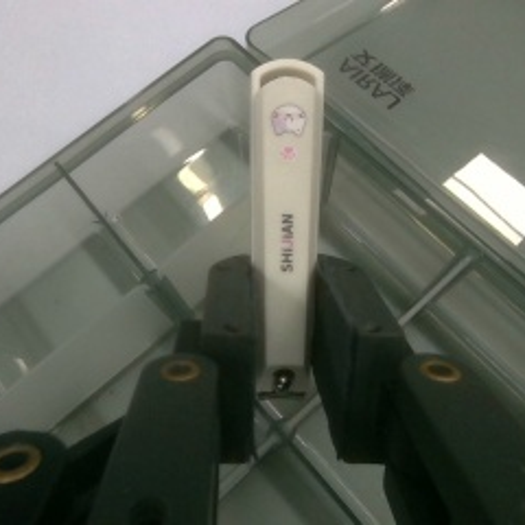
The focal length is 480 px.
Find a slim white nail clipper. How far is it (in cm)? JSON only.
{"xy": [287, 82], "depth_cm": 7.9}
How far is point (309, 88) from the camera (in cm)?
8.0
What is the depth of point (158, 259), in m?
0.167
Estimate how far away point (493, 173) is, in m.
0.163
